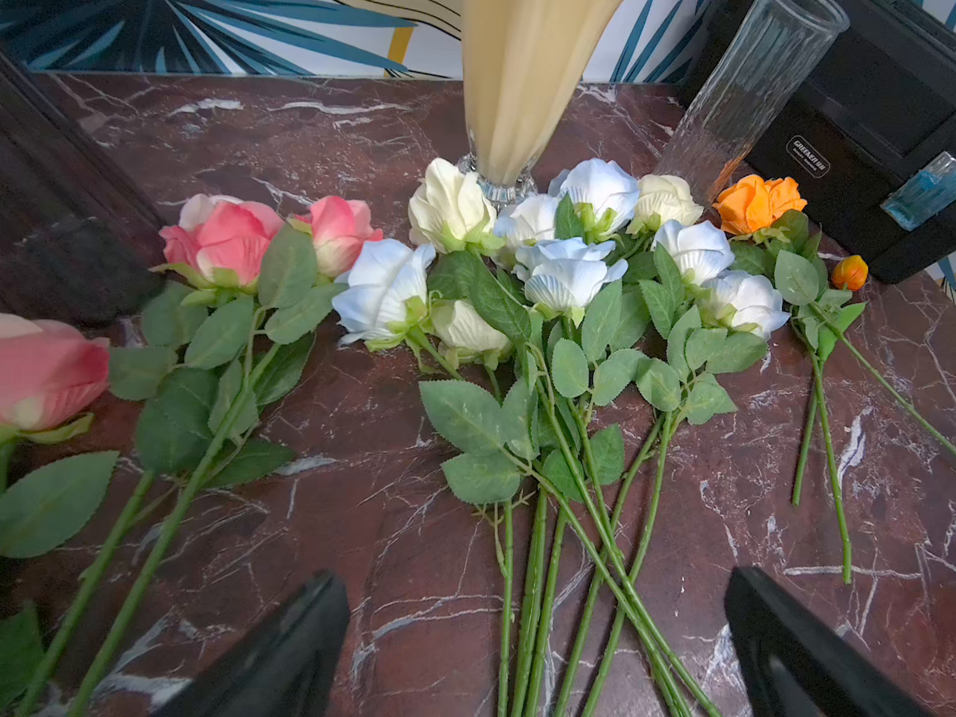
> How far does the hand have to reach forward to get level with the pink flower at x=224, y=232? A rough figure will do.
203mm
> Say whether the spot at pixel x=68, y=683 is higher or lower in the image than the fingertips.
lower
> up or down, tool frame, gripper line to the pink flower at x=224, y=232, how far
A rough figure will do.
38mm up
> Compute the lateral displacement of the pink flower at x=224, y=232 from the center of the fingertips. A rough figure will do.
201mm to the left
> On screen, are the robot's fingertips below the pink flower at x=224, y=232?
yes
